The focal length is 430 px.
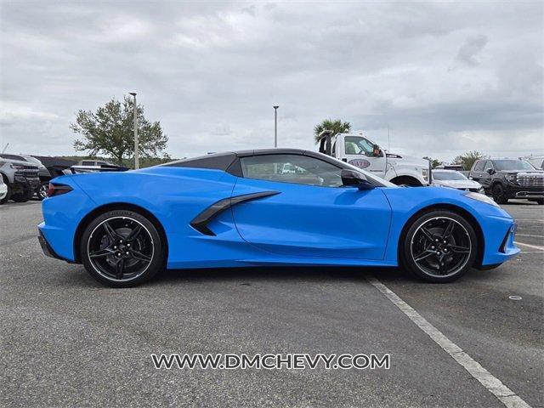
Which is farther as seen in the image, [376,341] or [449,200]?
[449,200]

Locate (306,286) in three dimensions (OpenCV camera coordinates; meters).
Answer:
(0.30, 0.72, 3.78)

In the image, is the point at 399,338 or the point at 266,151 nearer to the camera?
the point at 399,338

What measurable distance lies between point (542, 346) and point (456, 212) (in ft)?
5.14

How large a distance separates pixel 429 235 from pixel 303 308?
1.48m

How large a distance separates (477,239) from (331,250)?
138cm

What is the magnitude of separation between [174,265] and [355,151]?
8130 millimetres

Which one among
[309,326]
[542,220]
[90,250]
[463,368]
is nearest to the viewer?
[463,368]

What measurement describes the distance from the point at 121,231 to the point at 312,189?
1726mm

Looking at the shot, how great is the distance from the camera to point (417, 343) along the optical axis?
102 inches

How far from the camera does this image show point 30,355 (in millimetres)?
2377

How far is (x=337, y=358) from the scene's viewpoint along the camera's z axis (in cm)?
239

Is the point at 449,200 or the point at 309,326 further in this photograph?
the point at 449,200

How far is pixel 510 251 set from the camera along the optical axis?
4.07 m

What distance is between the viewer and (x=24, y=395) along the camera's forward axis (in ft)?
6.48

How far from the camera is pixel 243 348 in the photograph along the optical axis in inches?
97.6

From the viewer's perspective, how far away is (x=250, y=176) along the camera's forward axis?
397 centimetres

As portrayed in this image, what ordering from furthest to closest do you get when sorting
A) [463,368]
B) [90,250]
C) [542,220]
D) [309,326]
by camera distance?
[542,220] → [90,250] → [309,326] → [463,368]

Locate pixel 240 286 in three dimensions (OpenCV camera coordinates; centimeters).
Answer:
(-28, 72, 377)

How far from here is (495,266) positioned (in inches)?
158

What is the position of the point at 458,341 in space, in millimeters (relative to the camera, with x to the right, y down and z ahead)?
(1156, 851, 2656)

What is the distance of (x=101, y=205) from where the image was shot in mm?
3717

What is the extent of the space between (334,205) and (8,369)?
264 centimetres
